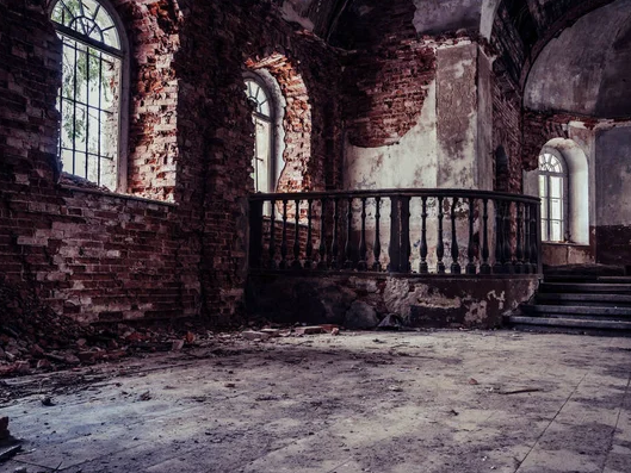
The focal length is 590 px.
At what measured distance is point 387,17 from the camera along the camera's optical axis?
10043mm

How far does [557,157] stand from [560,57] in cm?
236

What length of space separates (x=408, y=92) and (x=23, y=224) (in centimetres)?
670

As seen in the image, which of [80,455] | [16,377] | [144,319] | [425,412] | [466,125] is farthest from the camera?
[466,125]

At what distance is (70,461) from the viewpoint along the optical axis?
2003 mm

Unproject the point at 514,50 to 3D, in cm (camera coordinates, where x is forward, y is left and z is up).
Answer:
(1156, -389, 363)

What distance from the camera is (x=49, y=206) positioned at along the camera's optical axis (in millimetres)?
5203

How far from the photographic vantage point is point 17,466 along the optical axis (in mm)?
1958

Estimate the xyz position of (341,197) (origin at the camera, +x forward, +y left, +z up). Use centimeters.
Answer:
(745, -33, 49)

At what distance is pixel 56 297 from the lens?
524 cm

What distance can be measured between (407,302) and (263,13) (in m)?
4.47

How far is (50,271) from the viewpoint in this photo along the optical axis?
521cm

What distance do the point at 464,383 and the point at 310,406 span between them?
112 centimetres

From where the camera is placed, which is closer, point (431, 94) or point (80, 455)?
point (80, 455)

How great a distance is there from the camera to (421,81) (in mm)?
9738

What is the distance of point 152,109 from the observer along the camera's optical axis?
6.80 m

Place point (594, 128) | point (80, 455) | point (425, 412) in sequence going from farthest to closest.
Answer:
point (594, 128), point (425, 412), point (80, 455)

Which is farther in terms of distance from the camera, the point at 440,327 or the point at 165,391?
the point at 440,327

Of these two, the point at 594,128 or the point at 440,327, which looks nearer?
the point at 440,327

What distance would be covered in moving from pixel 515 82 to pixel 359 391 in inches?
420

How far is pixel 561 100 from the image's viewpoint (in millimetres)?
14053

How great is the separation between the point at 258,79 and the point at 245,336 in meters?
4.93

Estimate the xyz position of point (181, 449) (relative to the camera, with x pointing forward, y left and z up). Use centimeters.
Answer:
(214, 48, -77)
